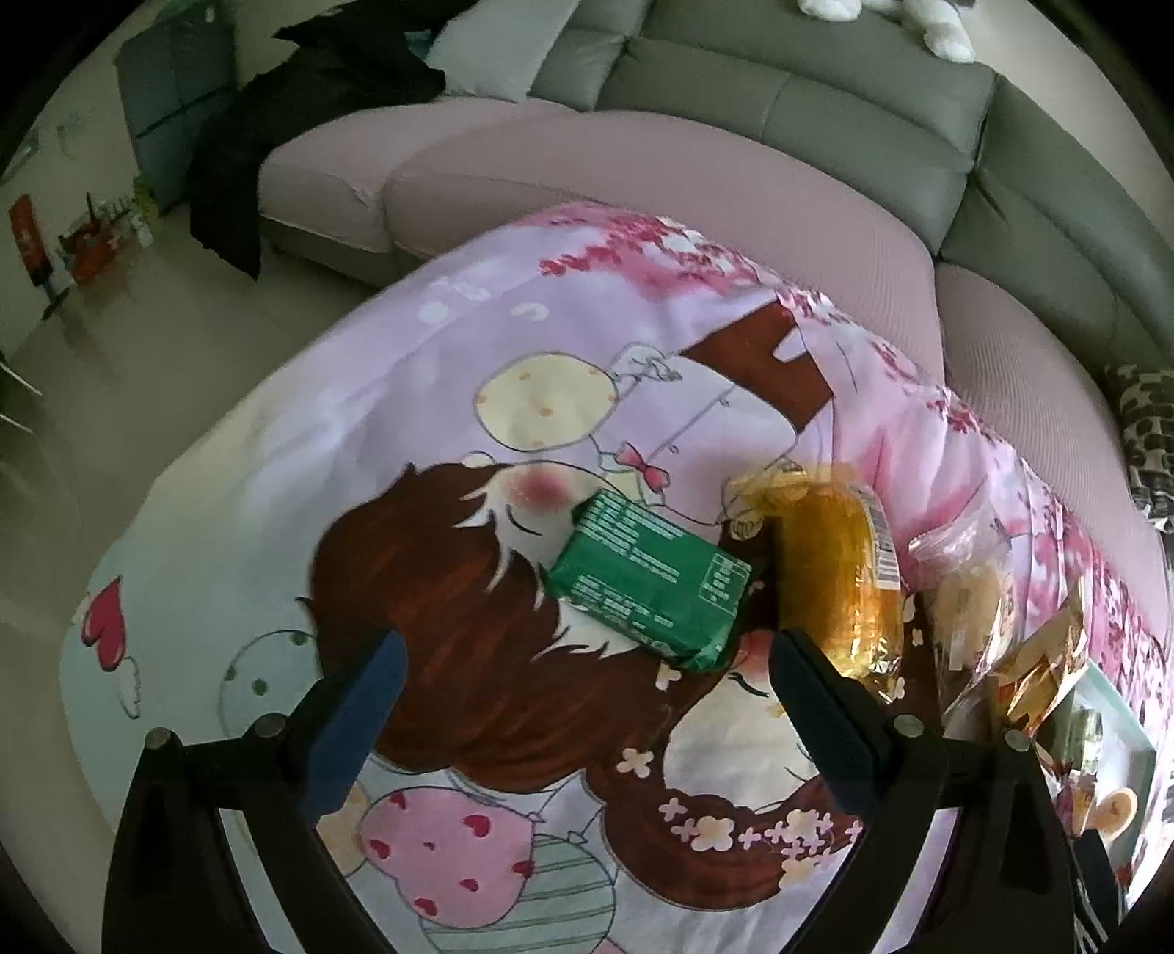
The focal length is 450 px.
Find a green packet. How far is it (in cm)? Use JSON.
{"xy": [629, 568], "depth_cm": 15.9}
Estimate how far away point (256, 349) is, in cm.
81.8
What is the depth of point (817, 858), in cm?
12.6
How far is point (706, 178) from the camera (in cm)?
43.7
